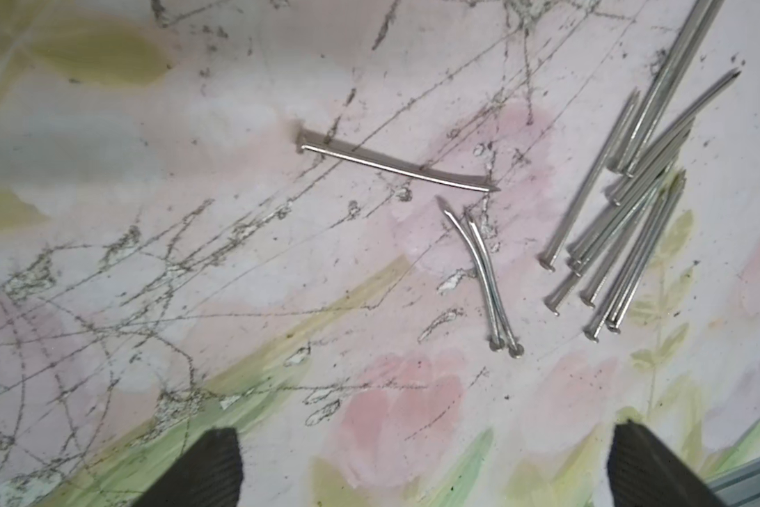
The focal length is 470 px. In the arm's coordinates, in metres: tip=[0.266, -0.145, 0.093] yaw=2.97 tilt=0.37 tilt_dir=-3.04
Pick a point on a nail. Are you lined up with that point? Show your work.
Nail: at (630, 104)
Where the gripper would land: (345, 259)
Offset right in the picture ≈ 0.114 m
Offset up in the picture ≈ 0.043 m
Picture right, in the arm's axes = (cos(yaw), sin(yaw)) = (cos(2.97), sin(2.97)) = (-0.985, 0.171)
Picture up, in the arm's axes = (-sin(yaw), cos(yaw)) = (-0.171, -0.985)
Move = offset right × picture right + offset up × picture up = 0.114 × (-0.985, 0.171) + 0.043 × (-0.171, -0.985) = (-0.120, -0.023) m
Goal = tip + move = (0.266, -0.145) + (-0.120, -0.023) = (0.146, -0.168) m
Distance to move = √((-0.120)² + (-0.023)²) = 0.122 m
Lined up (within 0.02 m)? 0.122 ≥ 0.02, so no
